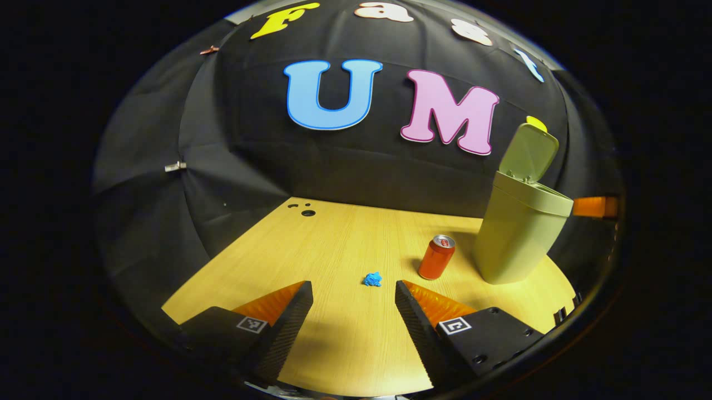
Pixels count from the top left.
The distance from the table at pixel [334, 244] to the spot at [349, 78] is 0.610 metres.
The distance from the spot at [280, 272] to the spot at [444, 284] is 0.387 metres.
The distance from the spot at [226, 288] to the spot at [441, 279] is 0.500 metres.
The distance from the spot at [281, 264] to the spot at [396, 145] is 0.544 metres.
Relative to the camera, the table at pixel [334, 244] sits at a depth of 0.501 metres.
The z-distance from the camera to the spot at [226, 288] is 0.267 metres.
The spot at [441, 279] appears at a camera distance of 0.375 metres.
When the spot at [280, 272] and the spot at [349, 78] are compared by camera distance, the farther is the spot at [349, 78].
